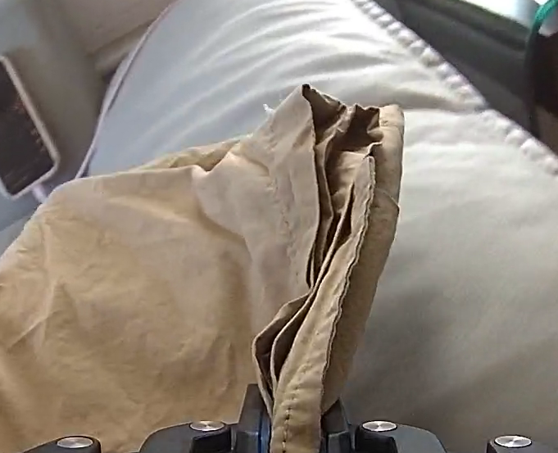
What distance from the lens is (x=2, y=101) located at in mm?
678

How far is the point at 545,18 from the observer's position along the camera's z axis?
544mm

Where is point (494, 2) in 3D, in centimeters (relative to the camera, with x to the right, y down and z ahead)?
(22.6, -24.2, 59.4)

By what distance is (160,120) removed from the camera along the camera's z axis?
1.852 ft

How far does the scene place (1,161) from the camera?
0.685 m

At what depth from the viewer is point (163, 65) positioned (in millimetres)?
644

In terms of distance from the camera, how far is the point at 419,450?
86mm

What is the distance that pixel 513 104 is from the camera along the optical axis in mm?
618

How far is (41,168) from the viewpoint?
0.690 metres

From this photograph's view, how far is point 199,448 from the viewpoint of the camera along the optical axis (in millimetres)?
91
